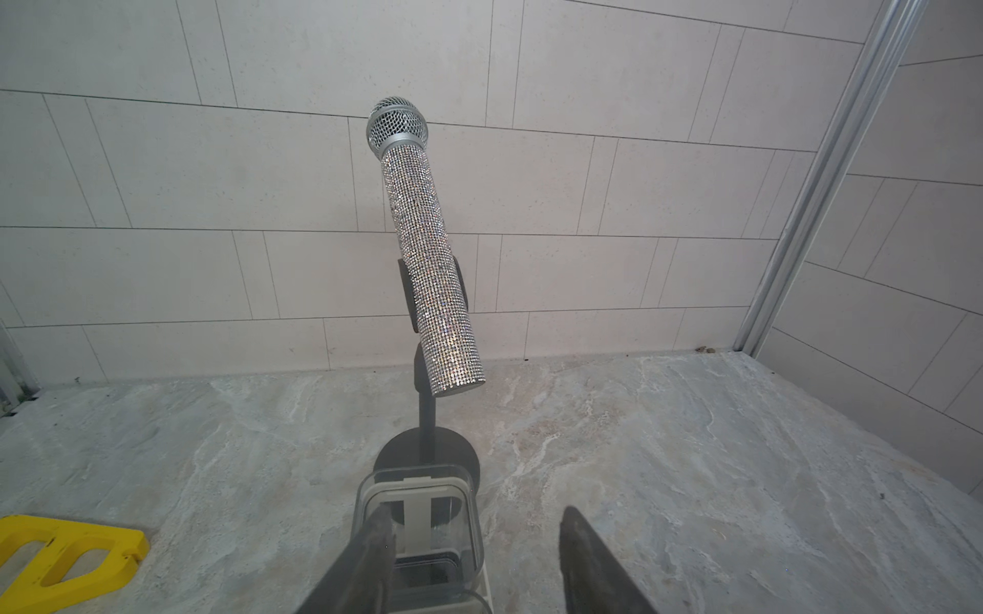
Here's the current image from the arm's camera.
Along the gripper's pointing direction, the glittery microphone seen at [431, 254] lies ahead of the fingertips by 0.174 m.
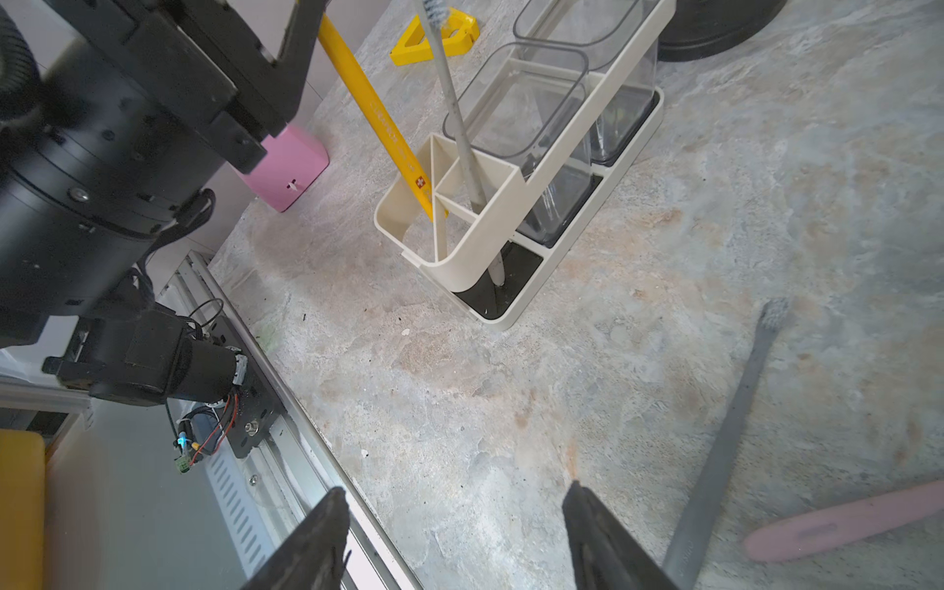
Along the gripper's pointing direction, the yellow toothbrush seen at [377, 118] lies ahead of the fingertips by 0.159 m.
